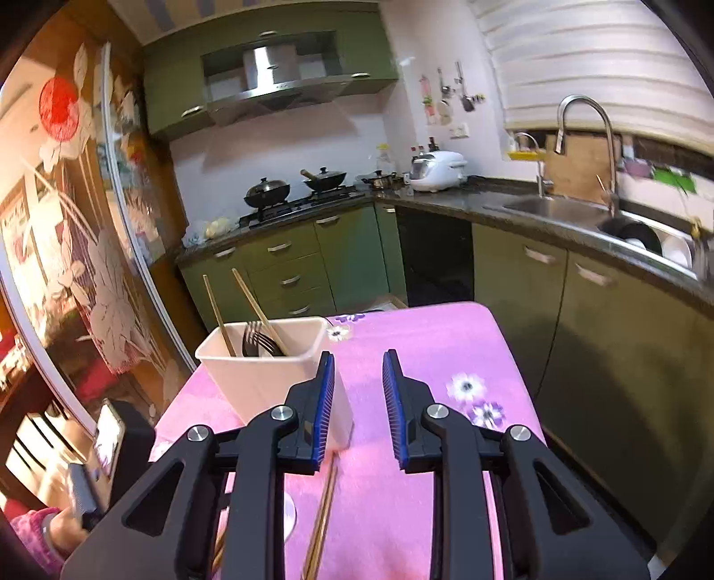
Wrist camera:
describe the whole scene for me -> A black two-jaw gripper is over a table with a pink flowered cover, where a pale container holds chopsticks and dark utensils. Behind it, green cabinets and a dark countertop run around the corner, with a stove and range hood on one side and a sink under a window blind on the other. A patterned glass door is at the left, and part of a hand shows at the lower left edge.
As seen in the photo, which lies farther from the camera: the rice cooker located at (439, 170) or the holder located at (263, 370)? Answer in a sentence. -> That would be the rice cooker.
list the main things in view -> A pale utensil container, chopsticks, a pink floral table cover, green cabinets, a stove with dark pans, a range hood, a white countertop appliance, a sink with a tall faucet, and black gripper jaws.
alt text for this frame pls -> Wide-angle view of a kitchen with green cabinets, seen past black gripper jaws over a pink floral table.
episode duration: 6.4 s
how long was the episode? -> The episode was 6.4 s long.
